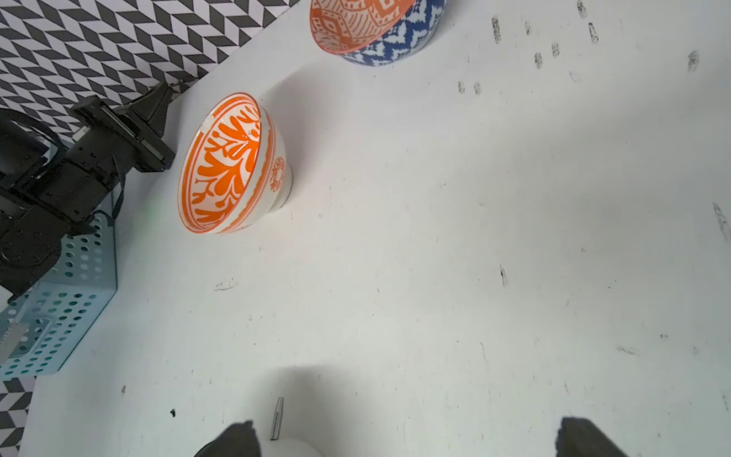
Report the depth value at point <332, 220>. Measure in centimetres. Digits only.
28.4

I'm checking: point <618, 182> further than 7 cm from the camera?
yes

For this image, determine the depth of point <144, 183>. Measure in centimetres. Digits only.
51.9

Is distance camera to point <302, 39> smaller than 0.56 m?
yes

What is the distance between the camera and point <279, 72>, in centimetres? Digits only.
38.1

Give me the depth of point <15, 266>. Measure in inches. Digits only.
15.0

